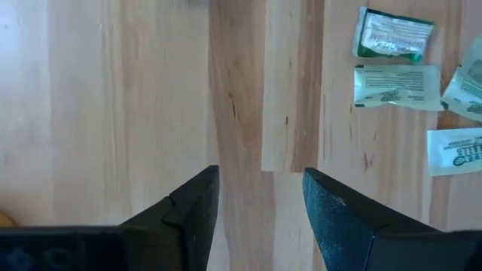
If the image is read out row by row starting from the top, is the larger packet at 462,95 reached before the green packet at 392,36?
No.
Viewed upside down, would the larger packet at 462,95 look higher in the photo than the green packet at 392,36?
Yes.
If you read the photo like a line of English text, does the green packet at 392,36 come after or before the middle?
After.
